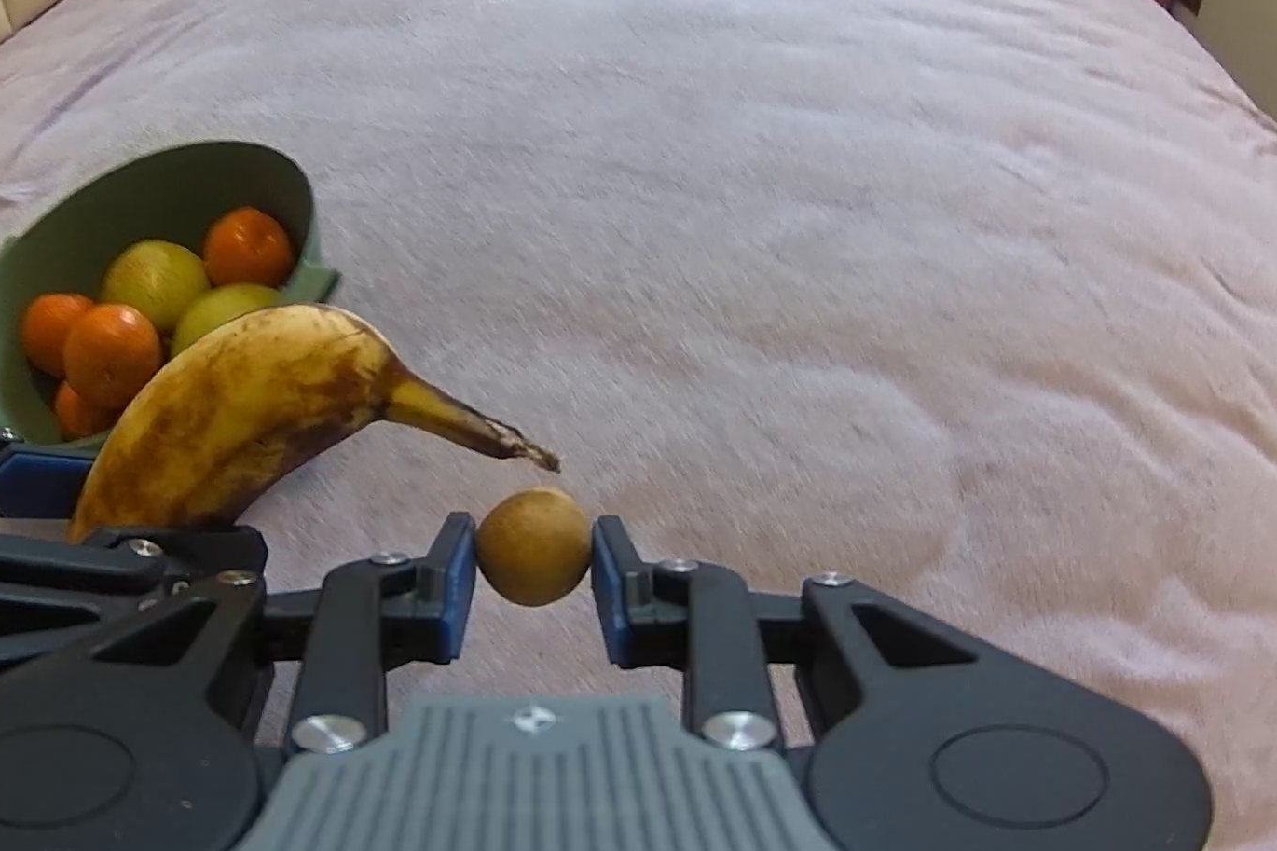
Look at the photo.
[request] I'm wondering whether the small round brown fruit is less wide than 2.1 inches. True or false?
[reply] True
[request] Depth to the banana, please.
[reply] Approx. 5.8 inches
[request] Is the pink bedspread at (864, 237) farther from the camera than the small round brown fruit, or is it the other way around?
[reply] The pink bedspread
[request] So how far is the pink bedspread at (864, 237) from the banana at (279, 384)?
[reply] Approx. 12.5 inches
